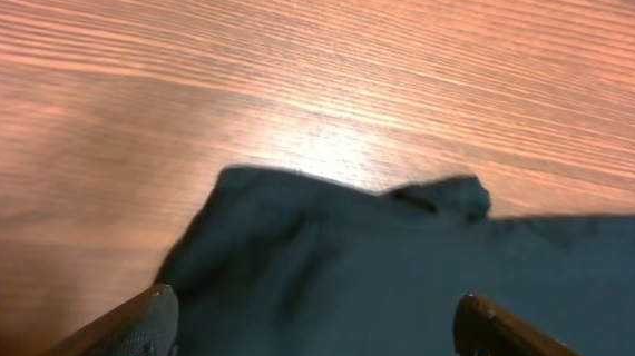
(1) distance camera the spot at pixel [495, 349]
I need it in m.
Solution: ~0.075 m.
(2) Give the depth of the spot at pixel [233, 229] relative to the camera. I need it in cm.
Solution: ~21.9 cm.
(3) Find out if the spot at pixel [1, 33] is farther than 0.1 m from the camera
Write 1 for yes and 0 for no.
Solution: 1
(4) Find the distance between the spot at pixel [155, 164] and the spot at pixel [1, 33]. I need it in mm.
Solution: ~104 mm.
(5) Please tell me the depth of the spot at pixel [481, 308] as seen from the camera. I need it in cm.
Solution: ~8.2 cm.
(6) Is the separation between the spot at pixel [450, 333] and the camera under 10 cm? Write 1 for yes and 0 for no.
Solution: 0
